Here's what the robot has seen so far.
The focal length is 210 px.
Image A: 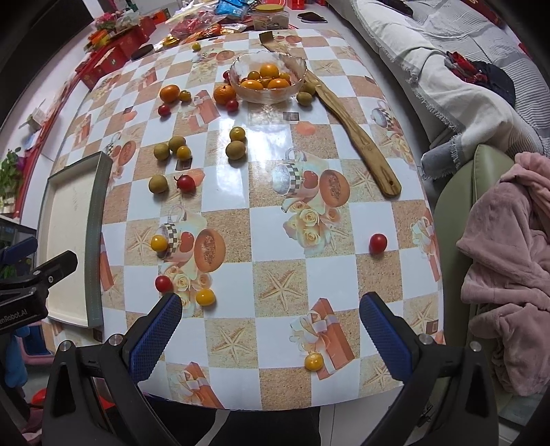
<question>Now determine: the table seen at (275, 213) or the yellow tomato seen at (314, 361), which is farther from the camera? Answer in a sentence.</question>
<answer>Of the table seen at (275, 213) and the yellow tomato seen at (314, 361), the more remote from the camera is the table.</answer>
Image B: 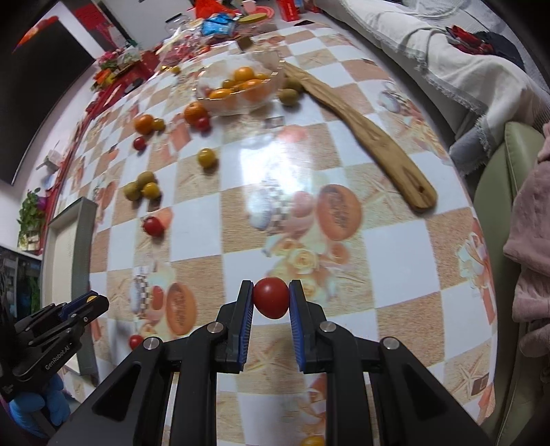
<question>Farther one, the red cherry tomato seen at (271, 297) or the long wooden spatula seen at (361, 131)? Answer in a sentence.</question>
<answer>Of the red cherry tomato seen at (271, 297) and the long wooden spatula seen at (361, 131), the more distant from the viewpoint is the long wooden spatula.</answer>
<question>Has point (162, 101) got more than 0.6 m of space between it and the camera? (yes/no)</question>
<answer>No</answer>
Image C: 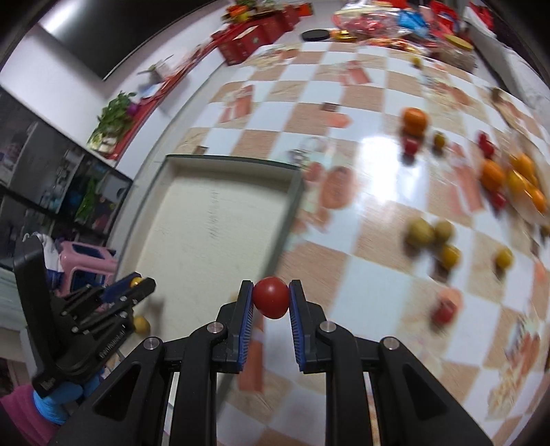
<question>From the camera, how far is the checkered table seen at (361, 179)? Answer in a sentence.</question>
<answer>The estimated depth of the checkered table seen at (361, 179) from the camera is 0.204 m.</answer>
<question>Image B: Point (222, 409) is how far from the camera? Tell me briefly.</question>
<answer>Point (222, 409) sits 0.148 m from the camera.</answer>
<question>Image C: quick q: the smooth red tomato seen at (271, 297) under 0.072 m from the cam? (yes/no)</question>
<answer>No</answer>
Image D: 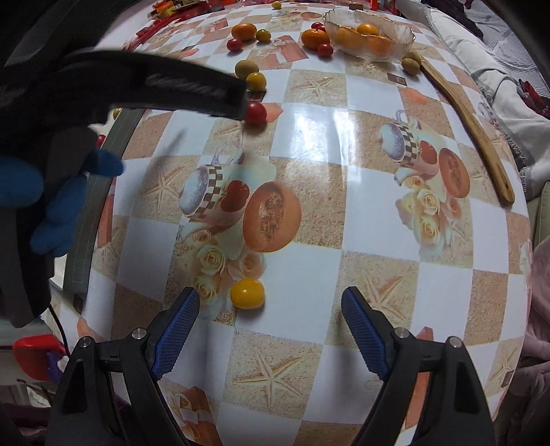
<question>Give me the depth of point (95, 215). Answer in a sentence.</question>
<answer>From where the picture was taken, point (95, 215) is about 0.176 m away.</answer>
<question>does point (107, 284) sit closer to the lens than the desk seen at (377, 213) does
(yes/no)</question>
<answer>No</answer>
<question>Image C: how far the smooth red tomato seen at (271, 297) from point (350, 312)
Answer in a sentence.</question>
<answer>The segment joining the smooth red tomato seen at (271, 297) and point (350, 312) has a length of 0.102 m.</answer>
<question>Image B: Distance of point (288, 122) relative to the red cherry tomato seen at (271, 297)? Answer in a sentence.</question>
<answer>Point (288, 122) lies at a distance from the red cherry tomato seen at (271, 297) of about 0.204 m.</answer>
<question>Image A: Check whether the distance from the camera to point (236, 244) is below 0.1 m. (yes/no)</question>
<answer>No</answer>
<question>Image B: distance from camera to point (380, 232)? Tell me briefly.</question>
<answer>The scene depth at point (380, 232) is 0.164 m.</answer>
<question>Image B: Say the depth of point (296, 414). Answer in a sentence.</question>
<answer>Seen from the camera, point (296, 414) lies at a depth of 0.133 m.</answer>
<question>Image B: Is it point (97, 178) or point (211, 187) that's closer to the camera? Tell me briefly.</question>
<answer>Depth-wise, of point (97, 178) and point (211, 187), the nearer is point (211, 187).</answer>
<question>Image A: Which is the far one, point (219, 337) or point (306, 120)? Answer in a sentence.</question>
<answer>Depth comparison of point (219, 337) and point (306, 120): the farther is point (306, 120).</answer>
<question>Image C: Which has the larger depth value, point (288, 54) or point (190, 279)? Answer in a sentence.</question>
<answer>Comparing point (288, 54) with point (190, 279), the object at greater depth is point (288, 54).</answer>
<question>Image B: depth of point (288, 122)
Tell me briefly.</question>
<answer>The camera sees point (288, 122) at a depth of 0.223 m.</answer>
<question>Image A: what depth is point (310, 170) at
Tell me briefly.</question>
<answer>Along the camera's viewing axis, point (310, 170) is 0.270 m out.</answer>
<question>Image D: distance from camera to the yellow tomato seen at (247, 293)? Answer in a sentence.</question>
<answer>The depth of the yellow tomato seen at (247, 293) is 0.125 m.</answer>
